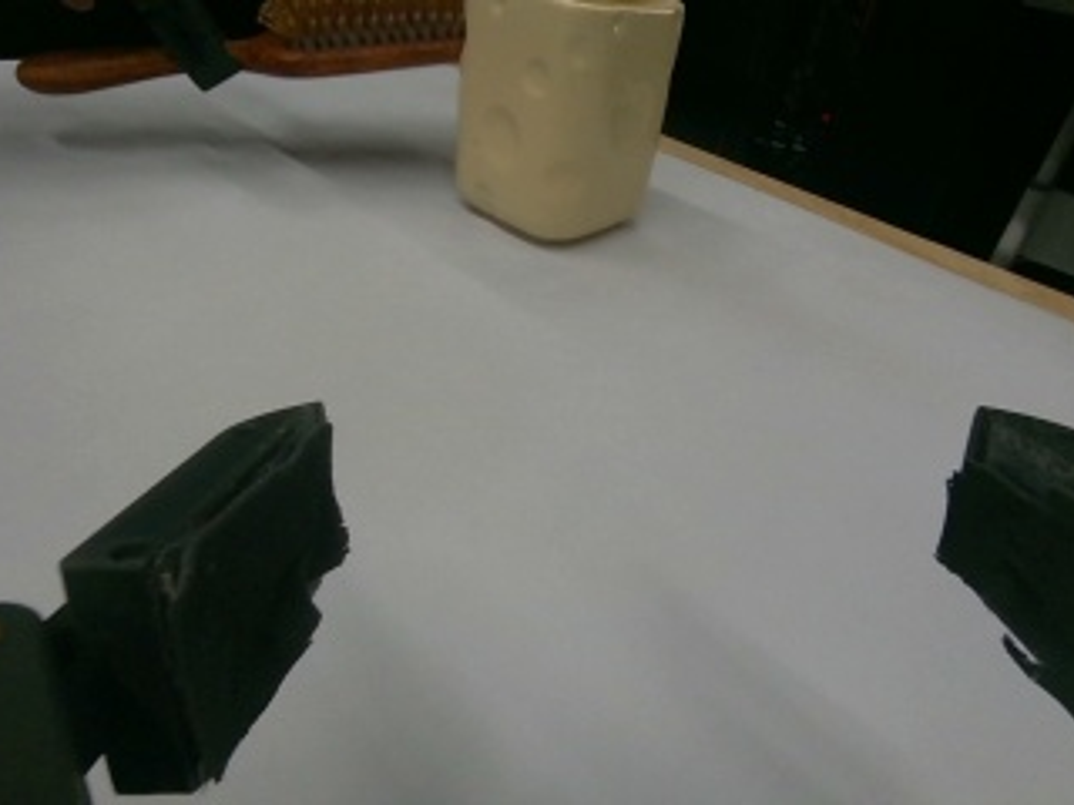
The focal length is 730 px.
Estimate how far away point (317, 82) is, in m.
0.538
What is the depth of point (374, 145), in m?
0.448
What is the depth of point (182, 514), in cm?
6.7
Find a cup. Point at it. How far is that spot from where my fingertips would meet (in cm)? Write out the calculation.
Where the fingertips would meet: at (623, 444), depth ≈ 11.2 cm
Cup: at (568, 109), depth ≈ 32.0 cm
Ahead = object depth - fingertip depth = 32.0 - 11.2 = 20.8 cm
Right of the fingertips ≈ -0.8 cm
Down from the fingertips ≈ -13.5 cm
Total distance = sqrt(ahead^2 + right^2 + down^2) = sqrt(20.8^2 + (-0.8)^2 + (-13.5)^2) = 24.8 cm
